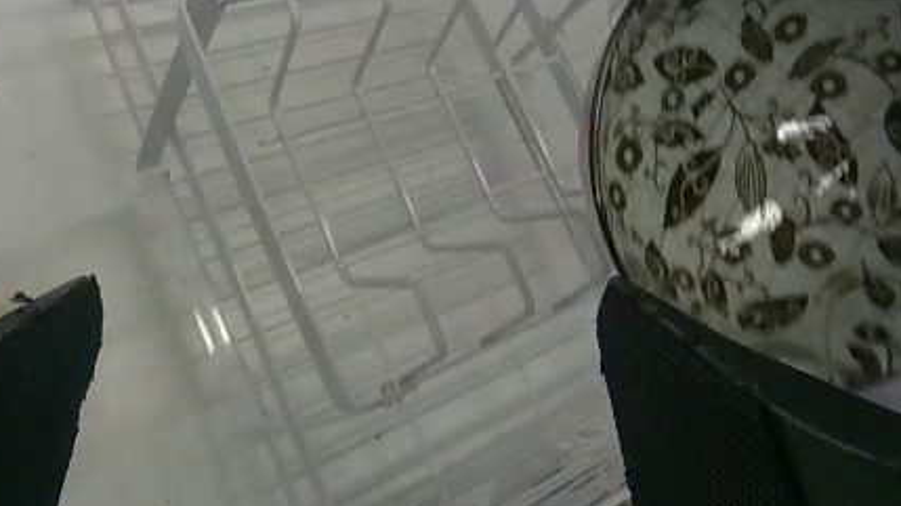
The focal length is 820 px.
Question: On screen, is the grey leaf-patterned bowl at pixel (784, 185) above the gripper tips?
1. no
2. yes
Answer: 2.

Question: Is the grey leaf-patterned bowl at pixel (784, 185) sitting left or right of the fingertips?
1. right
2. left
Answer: 1.

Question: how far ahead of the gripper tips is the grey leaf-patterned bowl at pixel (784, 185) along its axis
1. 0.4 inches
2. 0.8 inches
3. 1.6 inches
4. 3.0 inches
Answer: 4.

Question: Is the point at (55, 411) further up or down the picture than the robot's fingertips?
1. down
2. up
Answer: 1.

